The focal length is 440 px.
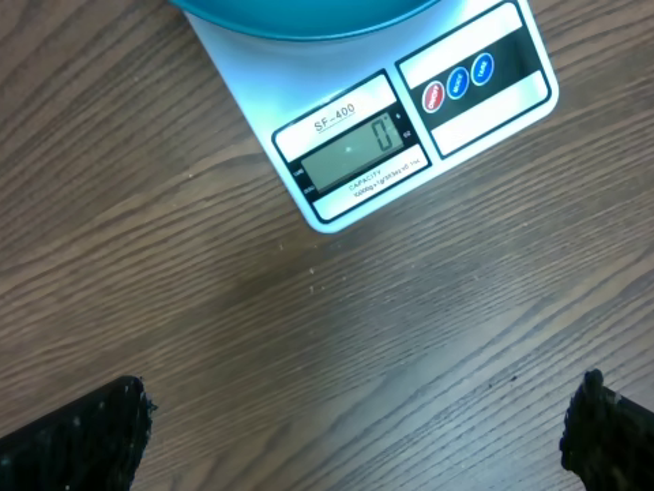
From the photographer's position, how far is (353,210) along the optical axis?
0.24 meters

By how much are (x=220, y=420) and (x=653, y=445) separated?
262 mm

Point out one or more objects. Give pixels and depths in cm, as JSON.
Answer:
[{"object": "white scale", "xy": [405, 126], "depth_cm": 22.9}]

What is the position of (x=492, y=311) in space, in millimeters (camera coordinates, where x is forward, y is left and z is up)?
(262, -101, -40)

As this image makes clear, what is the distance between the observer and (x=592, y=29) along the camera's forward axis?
0.23m

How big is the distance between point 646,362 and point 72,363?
0.36 meters

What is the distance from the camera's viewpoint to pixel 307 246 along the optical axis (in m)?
0.26

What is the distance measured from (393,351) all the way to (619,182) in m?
0.17

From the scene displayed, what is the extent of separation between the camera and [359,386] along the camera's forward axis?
0.28 metres

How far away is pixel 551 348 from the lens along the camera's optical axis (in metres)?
0.26

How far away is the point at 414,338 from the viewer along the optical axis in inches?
10.56

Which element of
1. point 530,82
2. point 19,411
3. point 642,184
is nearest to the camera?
point 530,82

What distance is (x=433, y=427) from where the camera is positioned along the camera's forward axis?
0.28 m

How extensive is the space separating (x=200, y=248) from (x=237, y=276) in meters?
0.03

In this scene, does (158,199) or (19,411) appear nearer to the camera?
(158,199)

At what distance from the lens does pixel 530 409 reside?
0.892ft

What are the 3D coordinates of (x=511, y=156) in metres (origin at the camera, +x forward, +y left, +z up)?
(0.246, -0.106, 0.051)

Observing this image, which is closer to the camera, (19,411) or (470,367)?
(470,367)
